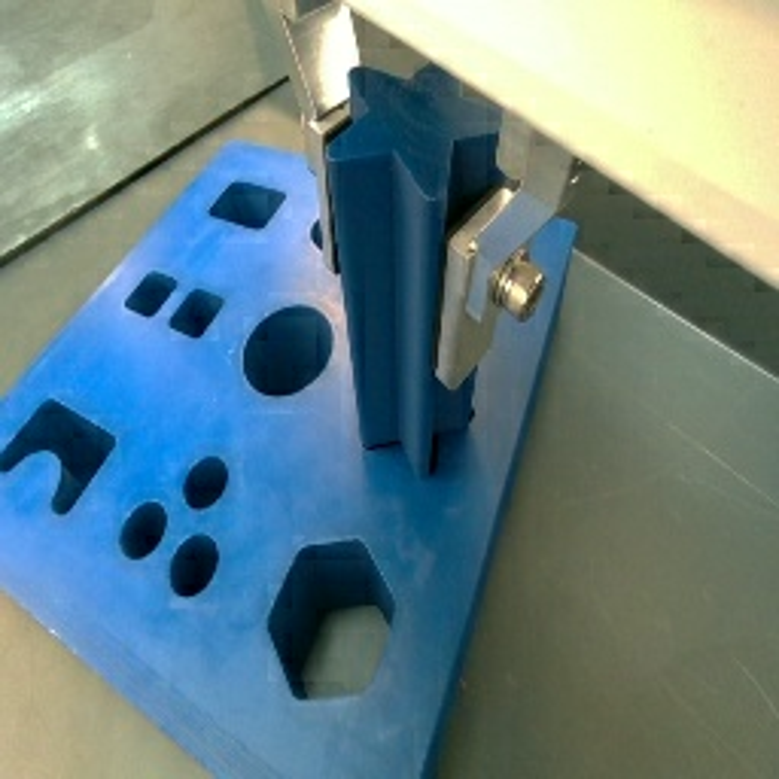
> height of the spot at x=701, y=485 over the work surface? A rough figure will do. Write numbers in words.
Zero centimetres.
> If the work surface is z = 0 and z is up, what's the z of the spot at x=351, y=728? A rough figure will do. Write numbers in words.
Five centimetres.
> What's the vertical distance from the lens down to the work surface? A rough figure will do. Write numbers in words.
Twenty-one centimetres.
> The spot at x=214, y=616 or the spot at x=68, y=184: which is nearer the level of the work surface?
The spot at x=68, y=184.
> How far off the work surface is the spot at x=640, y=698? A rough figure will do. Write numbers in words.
Zero centimetres.
